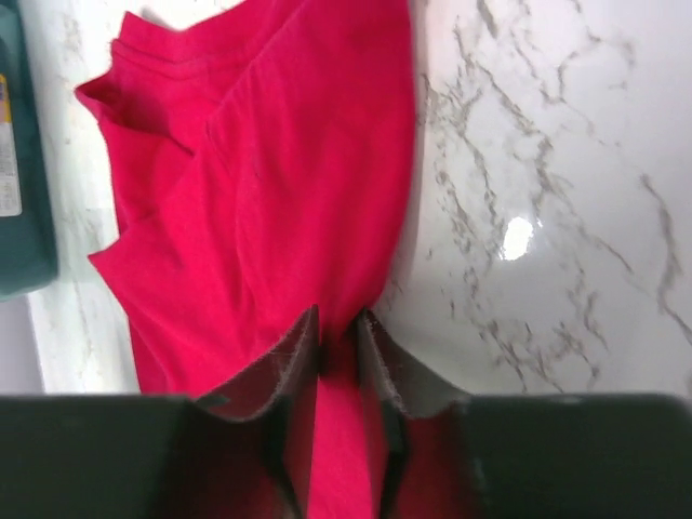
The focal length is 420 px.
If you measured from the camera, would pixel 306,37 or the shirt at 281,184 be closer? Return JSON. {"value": "pixel 306,37"}
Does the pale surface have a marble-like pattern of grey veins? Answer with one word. Yes
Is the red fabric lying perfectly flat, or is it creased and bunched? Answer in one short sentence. The red fabric is creased and bunched.
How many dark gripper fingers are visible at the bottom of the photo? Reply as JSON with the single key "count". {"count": 2}
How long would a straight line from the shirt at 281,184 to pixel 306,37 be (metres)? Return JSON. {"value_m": 0.049}
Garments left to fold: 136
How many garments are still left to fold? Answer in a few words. 136 garments
